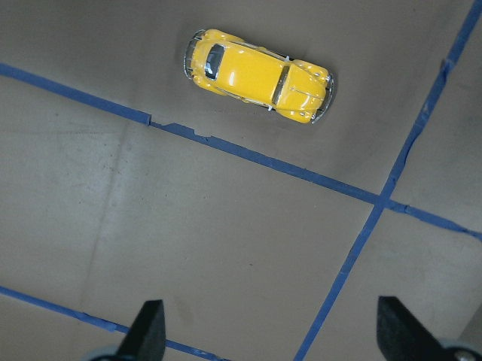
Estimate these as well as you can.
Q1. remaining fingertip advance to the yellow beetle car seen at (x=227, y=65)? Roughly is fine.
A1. 13 cm.

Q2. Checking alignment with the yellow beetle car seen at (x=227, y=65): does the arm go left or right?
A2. Left.

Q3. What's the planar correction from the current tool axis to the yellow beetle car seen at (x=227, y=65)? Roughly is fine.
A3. 2 cm to the left; 13 cm up.

